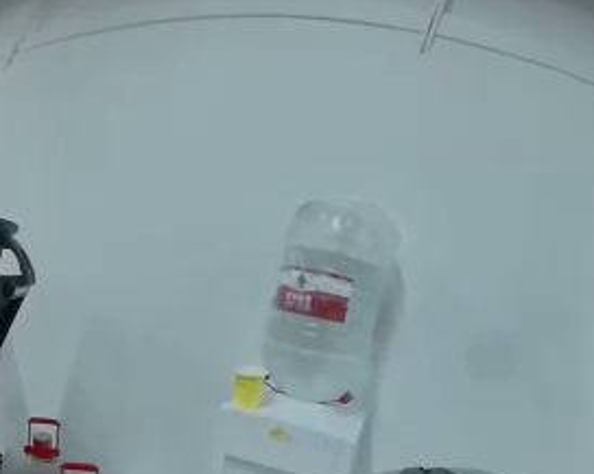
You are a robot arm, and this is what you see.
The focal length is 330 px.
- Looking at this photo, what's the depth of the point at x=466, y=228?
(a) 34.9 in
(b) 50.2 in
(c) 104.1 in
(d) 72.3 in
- (a)
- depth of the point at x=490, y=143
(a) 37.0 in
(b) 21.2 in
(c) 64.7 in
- (a)
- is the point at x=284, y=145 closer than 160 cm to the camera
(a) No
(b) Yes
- (b)
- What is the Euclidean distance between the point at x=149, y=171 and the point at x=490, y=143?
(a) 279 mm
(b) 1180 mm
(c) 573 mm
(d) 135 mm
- (b)
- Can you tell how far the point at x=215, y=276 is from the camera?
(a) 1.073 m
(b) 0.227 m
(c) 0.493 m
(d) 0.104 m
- (a)
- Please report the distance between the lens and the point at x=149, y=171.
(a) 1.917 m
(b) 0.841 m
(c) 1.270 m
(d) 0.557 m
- (c)
